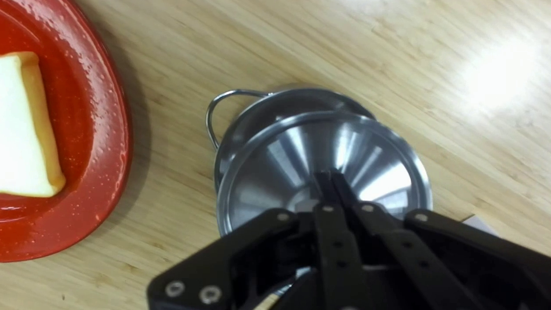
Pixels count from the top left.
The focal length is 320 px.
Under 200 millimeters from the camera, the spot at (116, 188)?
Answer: No.
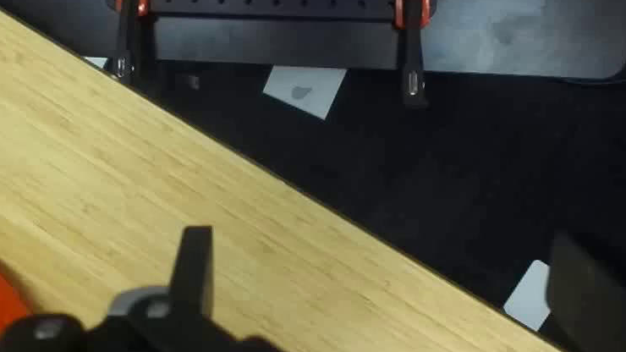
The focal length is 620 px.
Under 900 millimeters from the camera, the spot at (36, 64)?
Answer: Yes.
